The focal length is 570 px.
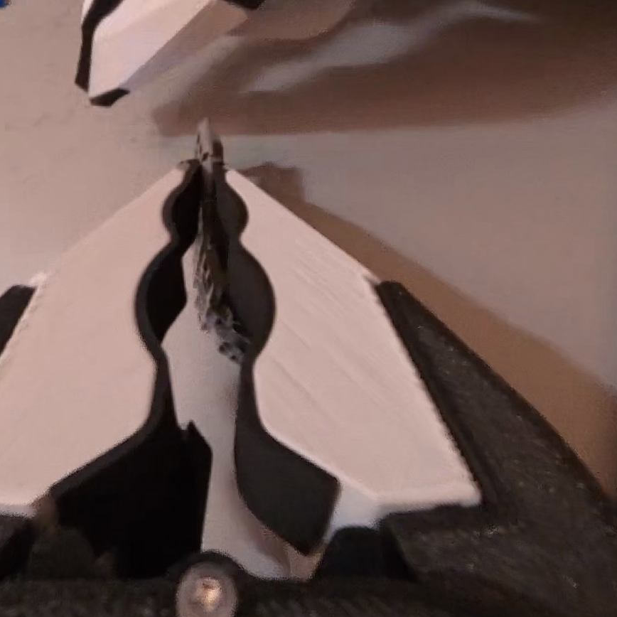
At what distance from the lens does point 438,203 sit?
174mm

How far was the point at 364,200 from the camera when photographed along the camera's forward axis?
0.573 feet

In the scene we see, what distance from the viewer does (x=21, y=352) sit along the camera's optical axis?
0.255 feet

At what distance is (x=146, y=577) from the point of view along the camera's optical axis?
15.3cm

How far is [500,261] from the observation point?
6.72 inches

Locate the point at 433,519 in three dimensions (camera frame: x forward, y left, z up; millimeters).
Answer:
(69, -12, -22)

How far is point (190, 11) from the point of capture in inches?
4.49

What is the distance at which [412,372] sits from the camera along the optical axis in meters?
0.085

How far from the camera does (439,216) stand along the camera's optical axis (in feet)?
0.569

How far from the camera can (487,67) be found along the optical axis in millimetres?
182
